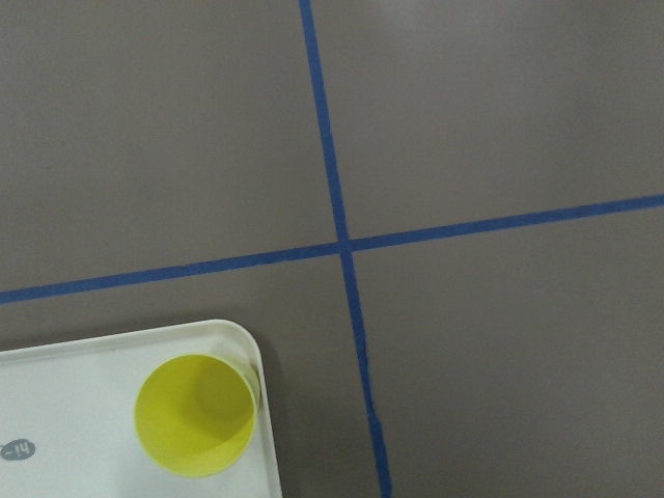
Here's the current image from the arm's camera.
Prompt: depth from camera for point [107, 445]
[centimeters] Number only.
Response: 37.8

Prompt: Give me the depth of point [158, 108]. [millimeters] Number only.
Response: 408

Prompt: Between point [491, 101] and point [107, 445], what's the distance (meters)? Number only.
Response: 0.419

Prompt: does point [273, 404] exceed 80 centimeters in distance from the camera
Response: no

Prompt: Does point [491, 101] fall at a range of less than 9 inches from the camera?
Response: no

